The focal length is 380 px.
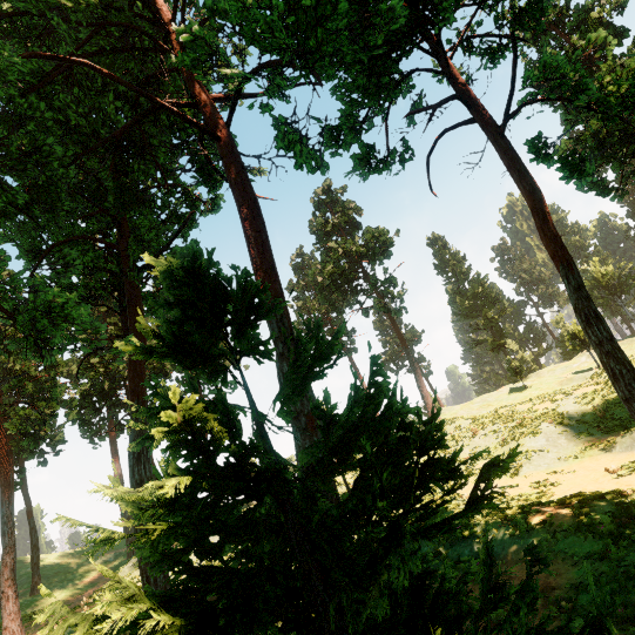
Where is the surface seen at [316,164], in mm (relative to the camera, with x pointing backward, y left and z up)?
(-9734, 1, 3913)

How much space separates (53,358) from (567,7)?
29.3 metres

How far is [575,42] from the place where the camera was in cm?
1880

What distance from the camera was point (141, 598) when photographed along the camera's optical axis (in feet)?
7.16

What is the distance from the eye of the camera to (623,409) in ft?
67.4

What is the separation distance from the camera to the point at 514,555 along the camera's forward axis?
989 cm

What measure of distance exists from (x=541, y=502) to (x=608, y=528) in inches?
146

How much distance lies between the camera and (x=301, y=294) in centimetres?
5621

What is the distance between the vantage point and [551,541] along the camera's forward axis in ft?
31.0

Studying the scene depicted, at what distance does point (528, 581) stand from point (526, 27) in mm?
14212

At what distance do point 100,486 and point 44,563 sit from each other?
56121 millimetres

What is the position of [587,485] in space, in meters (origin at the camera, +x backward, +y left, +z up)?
(-13.55, -10.26, -6.37)

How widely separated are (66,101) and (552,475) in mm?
22449

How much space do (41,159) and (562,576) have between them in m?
15.8

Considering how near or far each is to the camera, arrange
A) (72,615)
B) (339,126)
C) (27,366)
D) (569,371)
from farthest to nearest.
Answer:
(569,371) → (27,366) → (339,126) → (72,615)

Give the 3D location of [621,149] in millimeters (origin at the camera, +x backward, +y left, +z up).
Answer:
(-18515, -15648, 8610)

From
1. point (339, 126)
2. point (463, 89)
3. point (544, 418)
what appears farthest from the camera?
point (544, 418)

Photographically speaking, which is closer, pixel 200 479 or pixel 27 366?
pixel 200 479

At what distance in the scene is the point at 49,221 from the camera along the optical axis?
11659 mm

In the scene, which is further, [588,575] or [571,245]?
[571,245]

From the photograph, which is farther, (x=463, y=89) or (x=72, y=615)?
(x=463, y=89)

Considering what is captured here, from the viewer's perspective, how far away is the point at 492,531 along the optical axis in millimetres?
11068

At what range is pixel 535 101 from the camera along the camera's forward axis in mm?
10293
